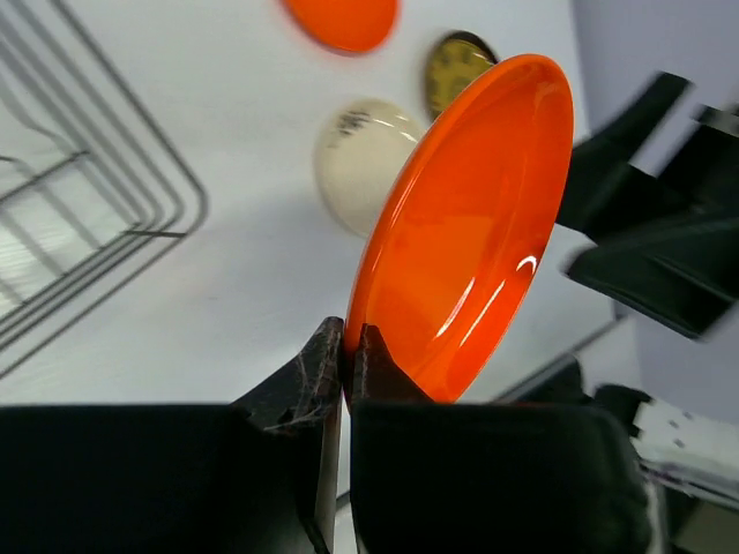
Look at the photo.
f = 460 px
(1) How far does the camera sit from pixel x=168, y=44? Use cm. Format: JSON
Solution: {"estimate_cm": 37.7}
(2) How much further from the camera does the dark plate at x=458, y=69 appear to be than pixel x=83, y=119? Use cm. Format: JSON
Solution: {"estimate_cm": 22.7}
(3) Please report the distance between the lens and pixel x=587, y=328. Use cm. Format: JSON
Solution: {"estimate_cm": 75.9}
